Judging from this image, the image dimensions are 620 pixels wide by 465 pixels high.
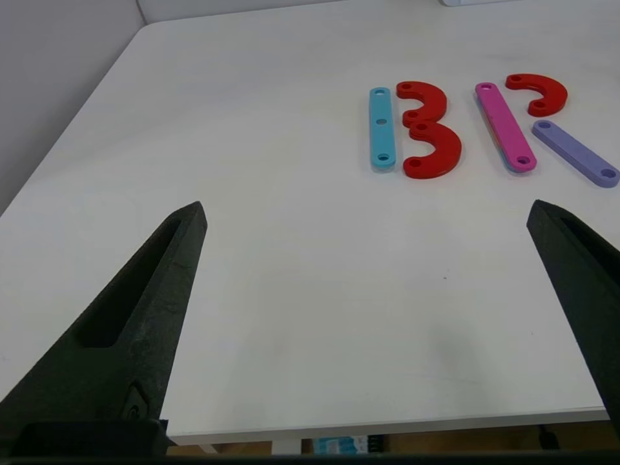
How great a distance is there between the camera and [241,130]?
40.4 centimetres

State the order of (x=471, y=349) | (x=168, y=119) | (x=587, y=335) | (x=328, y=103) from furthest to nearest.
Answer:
(x=168, y=119), (x=328, y=103), (x=471, y=349), (x=587, y=335)

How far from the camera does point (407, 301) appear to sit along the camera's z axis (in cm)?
25.1

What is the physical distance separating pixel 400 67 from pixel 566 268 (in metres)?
0.390

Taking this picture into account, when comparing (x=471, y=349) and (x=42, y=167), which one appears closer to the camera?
(x=471, y=349)

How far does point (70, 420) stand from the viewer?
6.4 cm

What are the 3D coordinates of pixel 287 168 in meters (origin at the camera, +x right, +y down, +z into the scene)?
(-0.018, -0.054, 0.353)

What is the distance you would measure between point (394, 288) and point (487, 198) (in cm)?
10.4

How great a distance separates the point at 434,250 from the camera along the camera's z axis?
273mm

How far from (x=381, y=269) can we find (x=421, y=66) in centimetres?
26.5

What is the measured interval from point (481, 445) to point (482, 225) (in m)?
0.138

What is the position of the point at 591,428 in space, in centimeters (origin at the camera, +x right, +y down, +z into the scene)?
(14.4, 10.0, 20.2)

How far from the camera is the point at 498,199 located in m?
0.294

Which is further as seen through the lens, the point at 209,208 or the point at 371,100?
the point at 371,100

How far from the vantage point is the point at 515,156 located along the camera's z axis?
307 millimetres

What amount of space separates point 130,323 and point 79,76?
532 mm

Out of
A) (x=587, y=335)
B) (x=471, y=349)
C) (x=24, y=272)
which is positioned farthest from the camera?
(x=24, y=272)

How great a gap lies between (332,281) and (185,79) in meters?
0.348

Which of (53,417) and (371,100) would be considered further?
(371,100)

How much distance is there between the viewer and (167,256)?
95mm

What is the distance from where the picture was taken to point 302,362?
0.776 feet

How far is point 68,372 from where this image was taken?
7.1 centimetres

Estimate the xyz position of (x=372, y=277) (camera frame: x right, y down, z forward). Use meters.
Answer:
(0.041, 0.029, 0.267)
